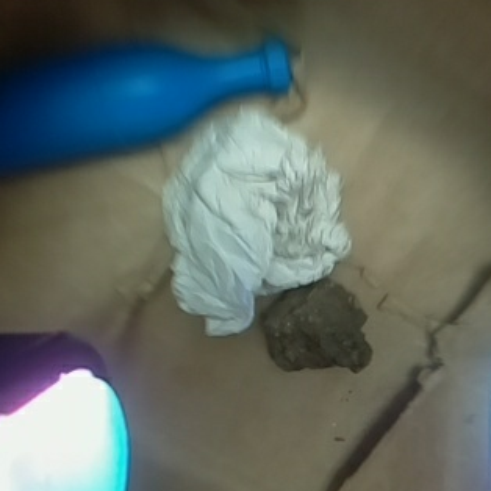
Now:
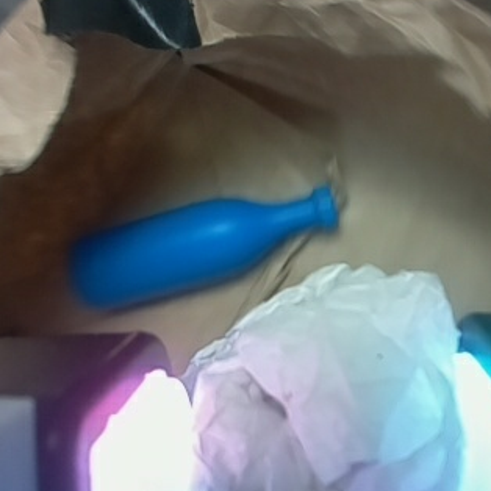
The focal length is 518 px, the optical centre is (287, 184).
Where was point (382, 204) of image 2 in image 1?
[349, 111]
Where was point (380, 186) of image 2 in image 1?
[349, 91]
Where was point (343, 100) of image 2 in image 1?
out of view
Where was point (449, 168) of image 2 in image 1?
[430, 76]
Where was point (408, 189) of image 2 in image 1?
[381, 98]
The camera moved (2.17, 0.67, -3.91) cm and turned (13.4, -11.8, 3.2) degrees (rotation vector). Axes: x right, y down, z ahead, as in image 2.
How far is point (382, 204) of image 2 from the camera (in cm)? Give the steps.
Same point in image 1: (349, 111)
Lens distortion: small
Without the rotation = (349, 111) rotated by (-13.4, 11.8, -3.2) degrees = (460, 226)
Shift in x = 460 - 382 = 78 px
Pixels from centre = 460 - 287 = 173 px
Depth = (focal length · move right - pixels from centre · move ahead) / shift = (518 · 2.17 - 173 · (-3.91)) / 78 = (1124.06 - (-676.43)) / 78 = 1800.49 / 78 = 23.1 cm
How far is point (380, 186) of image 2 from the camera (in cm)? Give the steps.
Same point in image 1: (349, 91)
Lens distortion: small
Without the rotation = (349, 91) rotated by (-13.4, 11.8, -3.2) degrees = (458, 206)
Shift in x = 458 - 380 = 78 px
Pixels from centre = 458 - 287 = 171 px
Depth = (focal length · move right - pixels from centre · move ahead) / shift = (518 · 2.17 - 171 · (-3.91)) / 78 = (1124.06 - (-668.61)) / 78 = 1792.67 / 78 = 23.0 cm
